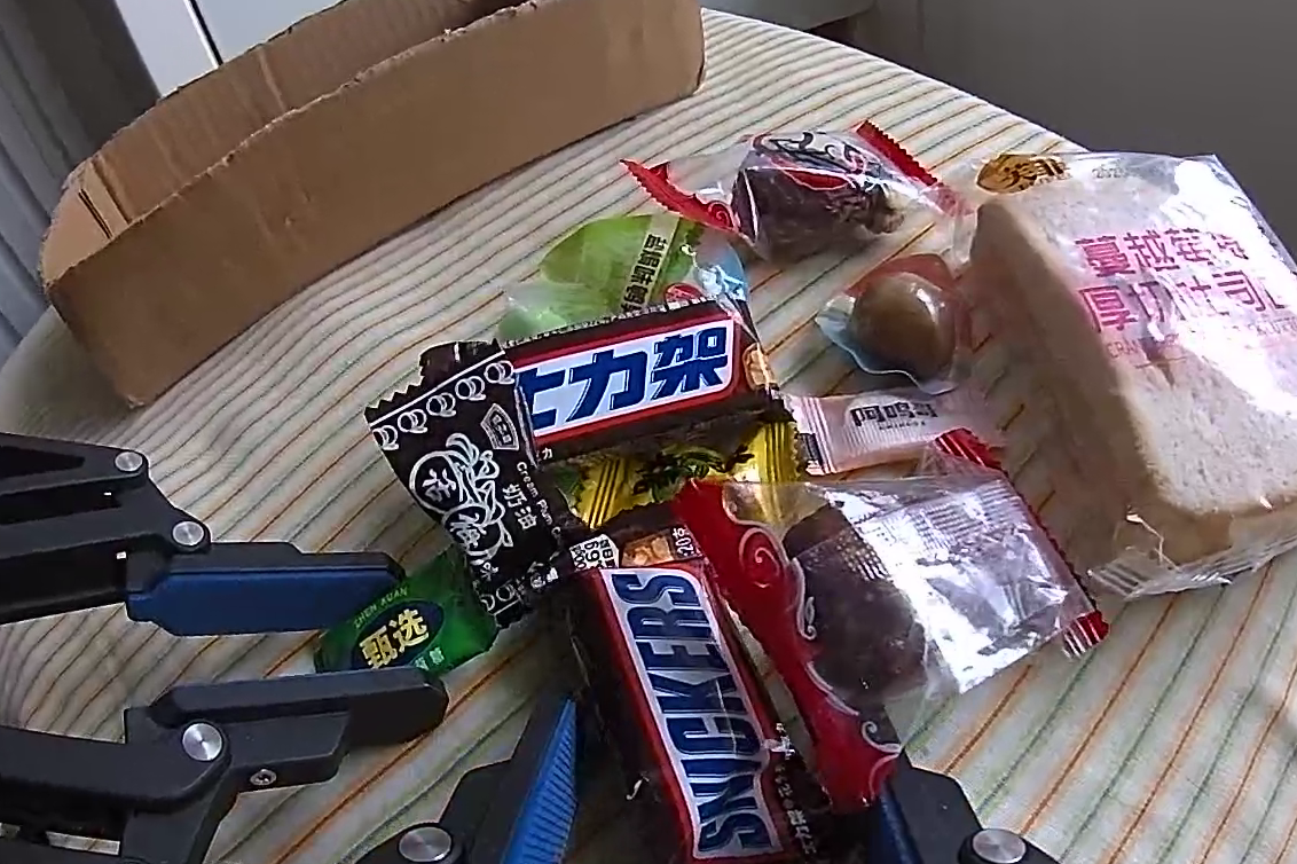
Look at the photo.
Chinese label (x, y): x=629, y=378
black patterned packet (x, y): x=469, y=485
